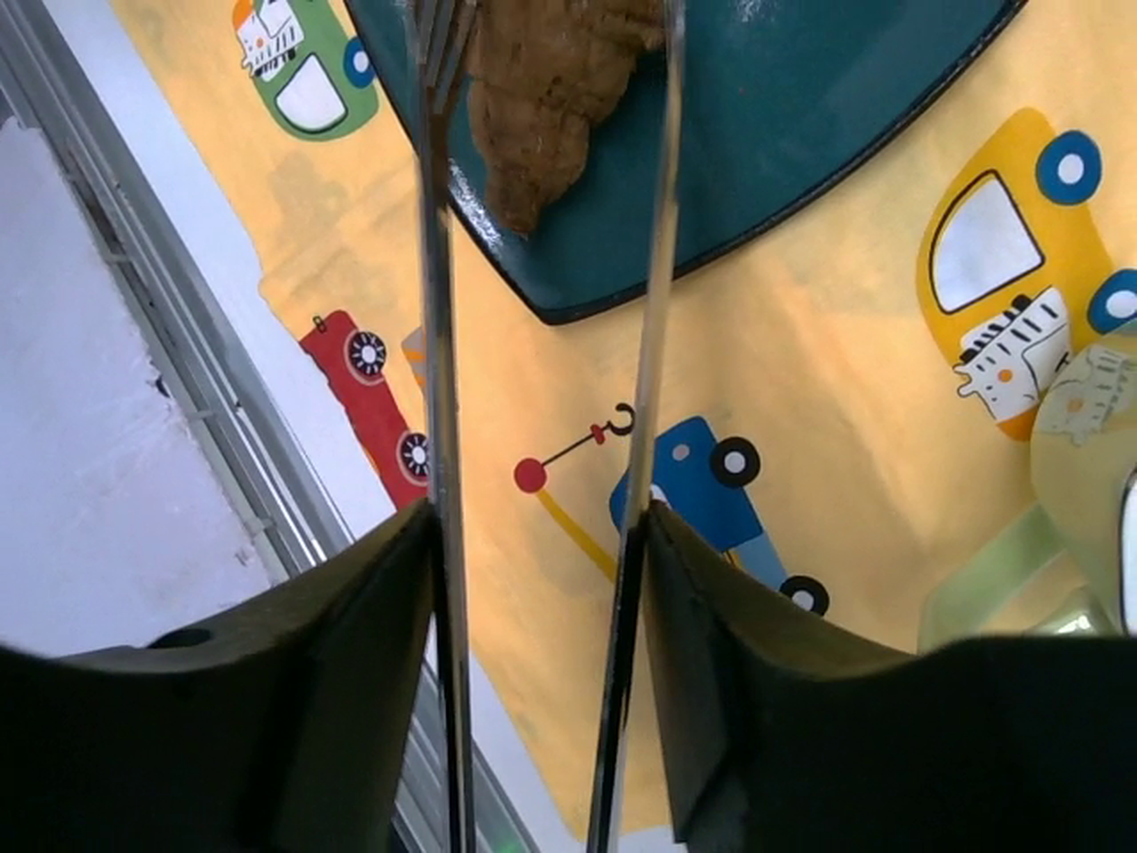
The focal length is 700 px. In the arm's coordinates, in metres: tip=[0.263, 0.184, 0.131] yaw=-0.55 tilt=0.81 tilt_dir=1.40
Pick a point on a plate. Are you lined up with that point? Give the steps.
Plate: pixel (800, 84)
Spot straight below the gripper: (668, 440)
Error right in the image ≈ 0.042 m
Error up in the image ≈ 0.113 m
Image right, in the arm's axes = (cos(yaw), sin(yaw)) = (cos(-0.55), sin(-0.55)) = (0.853, -0.523)
Image up, in the arm's axes = (-sin(yaw), cos(yaw)) = (0.523, 0.853)
Move = error right · image right + error up · image up = 0.042 · (0.853, -0.523) + 0.113 · (0.523, 0.853) = (0.095, 0.074) m
New position = tip + move = (0.263, 0.184) + (0.095, 0.074) = (0.358, 0.258) m
Length of the move = √(0.095² + 0.074²) = 0.120 m
Lined up (within 0.02 m)? 0.120 ≥ 0.02, so no
